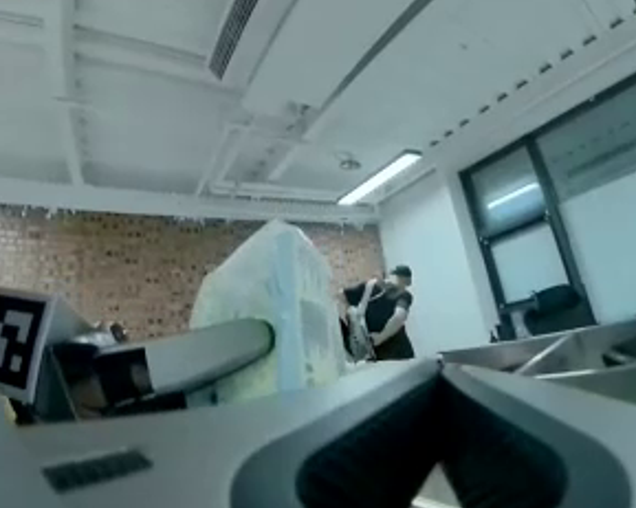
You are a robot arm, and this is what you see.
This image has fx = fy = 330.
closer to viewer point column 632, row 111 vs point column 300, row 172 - point column 632, row 111
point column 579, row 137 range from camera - 241cm
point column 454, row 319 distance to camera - 354cm
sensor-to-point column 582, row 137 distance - 239cm
